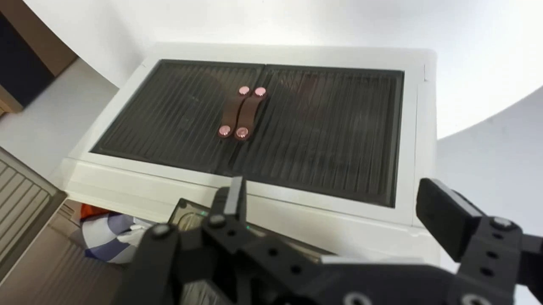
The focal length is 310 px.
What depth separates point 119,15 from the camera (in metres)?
0.540

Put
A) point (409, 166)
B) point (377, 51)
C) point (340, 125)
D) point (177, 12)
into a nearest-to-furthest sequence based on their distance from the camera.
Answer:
point (409, 166) < point (340, 125) < point (377, 51) < point (177, 12)

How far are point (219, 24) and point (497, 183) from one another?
2.214 ft

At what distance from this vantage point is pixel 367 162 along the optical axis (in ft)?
1.107

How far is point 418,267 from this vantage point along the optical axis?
3.72 inches

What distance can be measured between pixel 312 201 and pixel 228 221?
21.2 centimetres

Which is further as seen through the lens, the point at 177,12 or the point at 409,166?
the point at 177,12

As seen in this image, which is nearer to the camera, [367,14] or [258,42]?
[367,14]

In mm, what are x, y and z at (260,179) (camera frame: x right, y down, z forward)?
(-12, 29, 344)

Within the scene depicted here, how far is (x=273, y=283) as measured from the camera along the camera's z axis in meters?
0.085

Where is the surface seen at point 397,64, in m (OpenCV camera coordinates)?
(0.168, -0.119, 0.417)

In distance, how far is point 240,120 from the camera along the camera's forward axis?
0.396 metres

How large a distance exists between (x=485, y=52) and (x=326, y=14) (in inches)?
8.33

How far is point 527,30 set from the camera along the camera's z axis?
371mm

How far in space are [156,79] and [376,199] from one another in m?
0.373

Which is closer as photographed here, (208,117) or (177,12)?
(208,117)

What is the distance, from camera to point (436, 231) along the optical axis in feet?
0.467

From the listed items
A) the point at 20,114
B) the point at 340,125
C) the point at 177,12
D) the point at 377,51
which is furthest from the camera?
the point at 20,114

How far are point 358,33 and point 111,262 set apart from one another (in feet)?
1.617

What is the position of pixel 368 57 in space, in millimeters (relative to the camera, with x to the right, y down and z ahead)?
(134, -133, 431)

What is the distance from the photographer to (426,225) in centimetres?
15.1

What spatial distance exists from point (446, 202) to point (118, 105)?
0.461 metres

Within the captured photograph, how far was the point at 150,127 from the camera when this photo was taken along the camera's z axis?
0.425 metres
